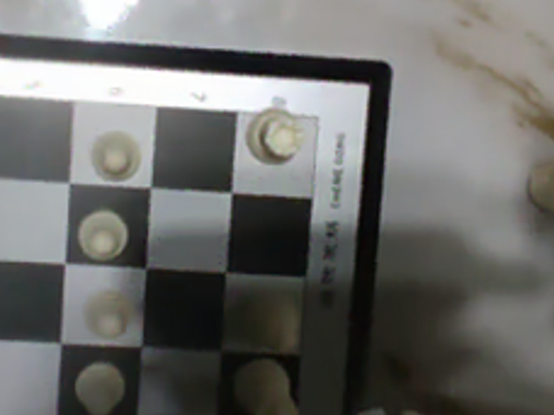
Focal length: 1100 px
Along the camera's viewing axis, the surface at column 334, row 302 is 12 inches out.
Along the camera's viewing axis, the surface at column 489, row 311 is 13 inches out.
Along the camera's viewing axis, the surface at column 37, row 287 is 12 inches out.
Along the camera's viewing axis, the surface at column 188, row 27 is 12 inches out.
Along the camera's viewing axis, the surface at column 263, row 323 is 12 inches out.
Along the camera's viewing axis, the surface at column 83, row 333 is 12 inches out.
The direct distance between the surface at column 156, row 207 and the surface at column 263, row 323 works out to 2 inches.
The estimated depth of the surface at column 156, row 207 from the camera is 12 inches.
